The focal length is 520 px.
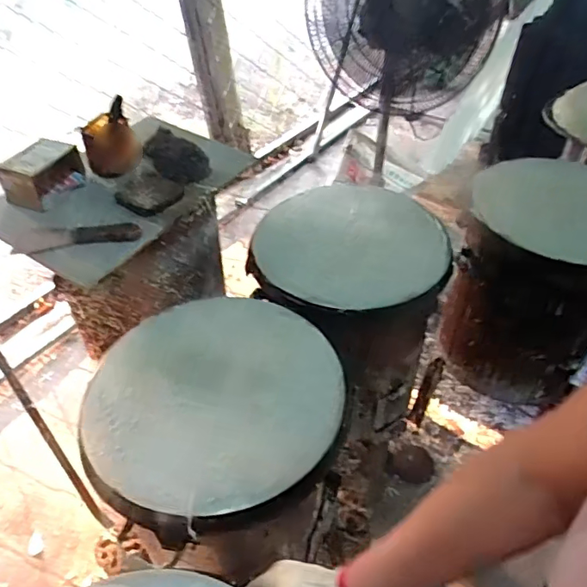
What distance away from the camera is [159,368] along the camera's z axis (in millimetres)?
801

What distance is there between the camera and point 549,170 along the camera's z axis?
1292 mm

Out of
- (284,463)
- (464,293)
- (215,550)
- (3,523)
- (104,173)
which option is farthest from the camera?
(3,523)

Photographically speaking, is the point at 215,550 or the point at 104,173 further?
the point at 104,173

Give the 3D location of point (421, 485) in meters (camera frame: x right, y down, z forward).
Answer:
(0.393, 0.591, 1.599)

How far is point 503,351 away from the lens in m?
1.29

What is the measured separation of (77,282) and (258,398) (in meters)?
0.42

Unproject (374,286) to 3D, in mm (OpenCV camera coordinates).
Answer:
(154, -14, 987)

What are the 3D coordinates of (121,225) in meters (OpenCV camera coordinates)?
(-0.320, -0.128, 0.971)

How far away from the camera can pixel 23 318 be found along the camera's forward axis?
215.7cm

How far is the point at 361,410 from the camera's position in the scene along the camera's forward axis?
1.23 meters

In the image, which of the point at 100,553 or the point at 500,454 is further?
the point at 100,553

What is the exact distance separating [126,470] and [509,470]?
50.0 cm

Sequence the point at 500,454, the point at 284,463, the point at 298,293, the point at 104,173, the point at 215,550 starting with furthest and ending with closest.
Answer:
1. the point at 104,173
2. the point at 298,293
3. the point at 215,550
4. the point at 284,463
5. the point at 500,454

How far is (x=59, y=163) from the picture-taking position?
104.4cm

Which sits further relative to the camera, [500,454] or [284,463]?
[284,463]

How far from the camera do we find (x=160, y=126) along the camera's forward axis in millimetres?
1150

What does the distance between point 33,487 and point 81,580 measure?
0.34 m

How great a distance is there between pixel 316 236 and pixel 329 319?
19.3 cm

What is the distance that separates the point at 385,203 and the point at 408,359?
0.35 meters

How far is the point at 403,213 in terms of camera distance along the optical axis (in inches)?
43.93

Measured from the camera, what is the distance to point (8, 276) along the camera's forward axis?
236.5 centimetres

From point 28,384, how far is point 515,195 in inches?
65.46
